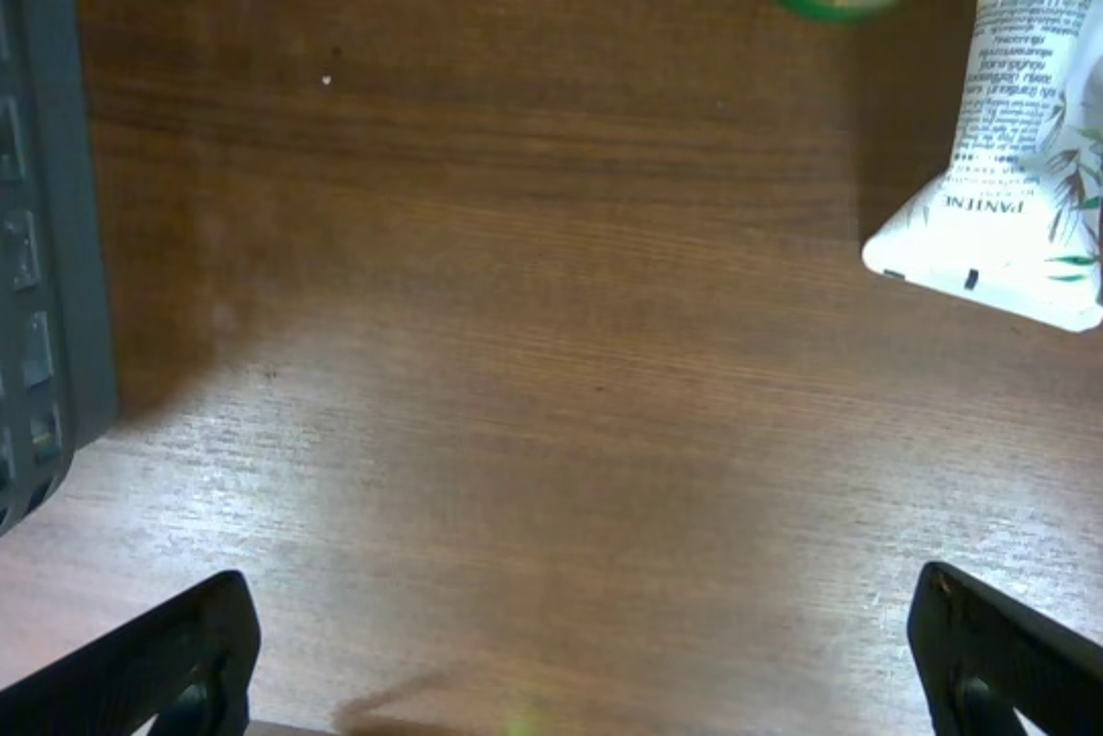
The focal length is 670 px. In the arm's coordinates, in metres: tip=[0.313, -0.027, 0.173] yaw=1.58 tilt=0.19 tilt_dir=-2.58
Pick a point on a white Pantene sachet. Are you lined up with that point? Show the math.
White Pantene sachet: pixel (991, 238)
Spot straight below the gripper: (631, 322)
Gap right in the image: about 0.113 m
Gap up in the image: about 0.042 m
Image right, in the arm's axes = (cos(yaw), sin(yaw)) = (cos(1.58), sin(1.58)) = (-0.009, 1.000)
Image up, in the arm's axes = (-sin(yaw), cos(yaw)) = (-1.000, -0.009)
Move = gap right * image right + gap up * image up = 0.113 * (-0.009, 1.000) + 0.042 * (-1.000, -0.009) = (-0.043, 0.113) m
Goal = tip + move = (0.313, -0.027) + (-0.043, 0.113) = (0.270, 0.086) m
Distance to move = sqrt((-0.043)^2 + 0.113^2) = 0.121 m
Lined up (within 0.02 m)? 0.121 >= 0.02, so no
